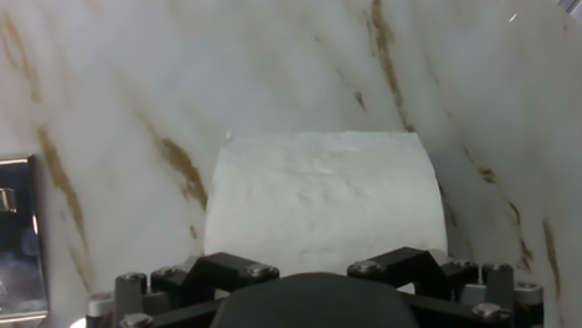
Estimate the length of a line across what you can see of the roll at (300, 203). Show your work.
Physical size ≈ 10.4 cm
Endpoints: (208, 205), (441, 200)
Size in pixels = √((441 − 208)² + (205 − 200)²) = 233 px
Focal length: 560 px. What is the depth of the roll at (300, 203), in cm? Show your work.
Distance = focal length × physical size ÷ size in pixels = 560 × 10.4 ÷ 233 = 25.0 cm
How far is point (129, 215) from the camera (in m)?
0.338
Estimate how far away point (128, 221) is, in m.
0.338
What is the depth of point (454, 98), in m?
0.341
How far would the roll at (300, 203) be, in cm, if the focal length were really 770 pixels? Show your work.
Distance = focal length × physical size ÷ size in pixels = 770 × 10.4 ÷ 233 = 34.4 cm
